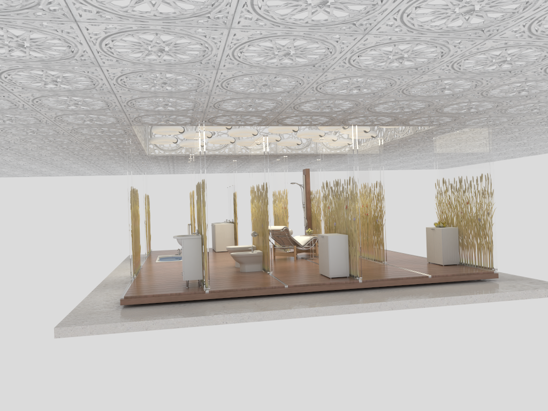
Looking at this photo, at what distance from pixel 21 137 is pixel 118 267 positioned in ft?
13.6

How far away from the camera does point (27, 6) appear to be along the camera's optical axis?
3490 mm

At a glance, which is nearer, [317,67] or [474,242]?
[317,67]

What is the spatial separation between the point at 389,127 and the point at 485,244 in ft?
12.3

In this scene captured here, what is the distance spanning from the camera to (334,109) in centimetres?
771

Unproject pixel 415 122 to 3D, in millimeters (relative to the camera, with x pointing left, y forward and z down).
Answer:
(-2775, 9305, -1621)

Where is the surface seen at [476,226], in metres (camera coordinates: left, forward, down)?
(-3.71, 8.70, 0.38)

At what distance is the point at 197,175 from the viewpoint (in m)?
8.34

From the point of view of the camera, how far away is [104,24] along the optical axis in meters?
3.87

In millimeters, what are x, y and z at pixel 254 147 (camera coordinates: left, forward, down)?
(405, 9850, -1194)

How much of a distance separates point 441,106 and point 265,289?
4.10 m

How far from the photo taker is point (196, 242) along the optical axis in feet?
25.0

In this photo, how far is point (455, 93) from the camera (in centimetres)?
679

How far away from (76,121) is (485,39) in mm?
6303

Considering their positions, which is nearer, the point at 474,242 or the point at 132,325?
the point at 132,325

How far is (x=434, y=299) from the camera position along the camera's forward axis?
22.9 ft

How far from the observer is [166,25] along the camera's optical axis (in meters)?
3.94

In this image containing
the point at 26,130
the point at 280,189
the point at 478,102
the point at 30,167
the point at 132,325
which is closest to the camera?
the point at 132,325

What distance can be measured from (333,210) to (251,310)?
3042 mm

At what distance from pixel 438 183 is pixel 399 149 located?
4085 millimetres

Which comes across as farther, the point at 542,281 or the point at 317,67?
the point at 542,281

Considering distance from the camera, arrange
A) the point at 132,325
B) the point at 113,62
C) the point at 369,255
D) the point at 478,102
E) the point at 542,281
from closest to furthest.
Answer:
the point at 113,62, the point at 132,325, the point at 478,102, the point at 542,281, the point at 369,255

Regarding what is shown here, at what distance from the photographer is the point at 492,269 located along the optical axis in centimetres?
831
